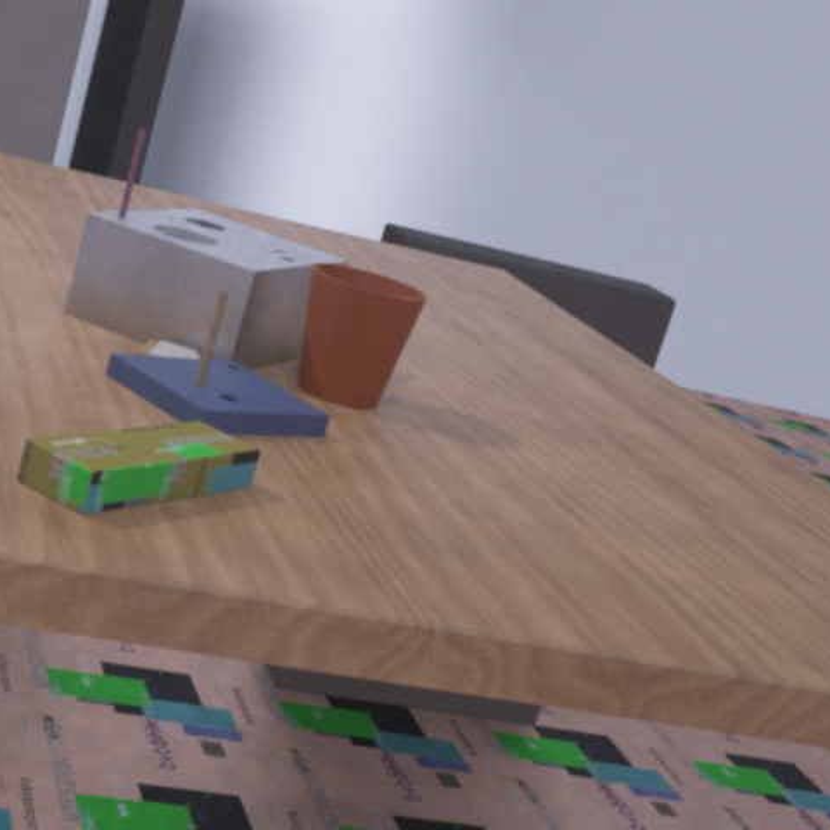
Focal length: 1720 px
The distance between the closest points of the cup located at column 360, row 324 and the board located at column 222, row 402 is 5.0 cm.
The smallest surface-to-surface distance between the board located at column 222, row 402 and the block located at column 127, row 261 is 1.4 cm.
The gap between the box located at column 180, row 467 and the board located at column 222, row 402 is 5.0 cm.
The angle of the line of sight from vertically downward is 77 deg.
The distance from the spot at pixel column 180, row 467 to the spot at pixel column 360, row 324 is 27.6 cm.
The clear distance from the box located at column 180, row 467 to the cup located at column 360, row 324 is 20.3 cm.
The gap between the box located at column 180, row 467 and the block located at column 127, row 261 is 19.3 cm.
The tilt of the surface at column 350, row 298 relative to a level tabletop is 82 deg.
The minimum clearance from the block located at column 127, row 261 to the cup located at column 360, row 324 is 1.7 cm.
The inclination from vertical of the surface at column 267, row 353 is 0 deg.
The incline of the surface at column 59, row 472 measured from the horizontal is 90 deg.
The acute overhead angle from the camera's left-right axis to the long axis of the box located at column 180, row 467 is 59 deg.
